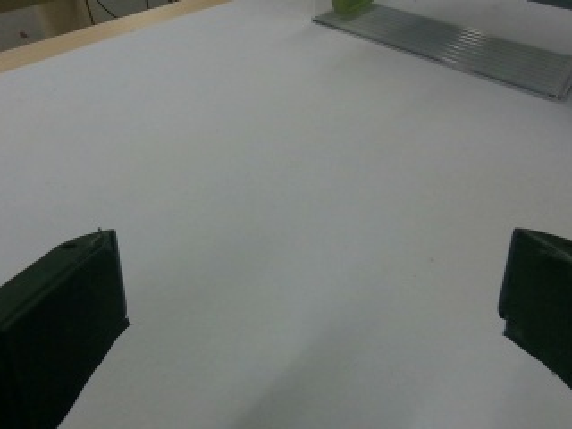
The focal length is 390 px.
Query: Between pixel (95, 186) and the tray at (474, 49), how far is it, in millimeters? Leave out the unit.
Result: 365
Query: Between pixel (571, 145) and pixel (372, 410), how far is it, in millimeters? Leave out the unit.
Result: 248
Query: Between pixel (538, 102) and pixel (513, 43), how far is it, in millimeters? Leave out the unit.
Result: 114
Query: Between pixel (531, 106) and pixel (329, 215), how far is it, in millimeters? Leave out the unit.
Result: 217
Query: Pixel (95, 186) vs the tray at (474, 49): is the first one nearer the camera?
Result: yes
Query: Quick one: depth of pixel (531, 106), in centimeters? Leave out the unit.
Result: 31.4
